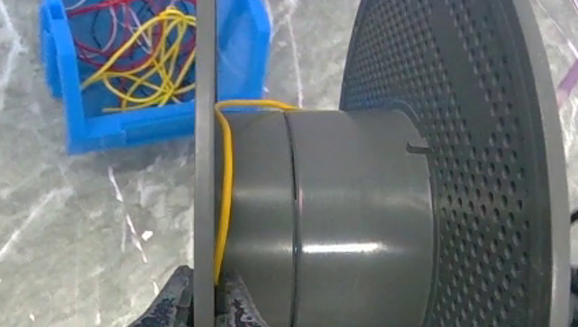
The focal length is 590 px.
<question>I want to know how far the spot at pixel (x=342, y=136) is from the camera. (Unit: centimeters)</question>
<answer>Around 18.4 centimetres.</answer>
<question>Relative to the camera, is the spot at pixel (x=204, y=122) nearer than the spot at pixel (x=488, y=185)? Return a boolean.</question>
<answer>True</answer>
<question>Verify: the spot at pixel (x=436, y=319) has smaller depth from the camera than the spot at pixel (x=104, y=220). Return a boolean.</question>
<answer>True</answer>
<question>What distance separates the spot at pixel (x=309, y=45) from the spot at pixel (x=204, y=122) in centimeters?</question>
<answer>About 48.0 centimetres apart.</answer>
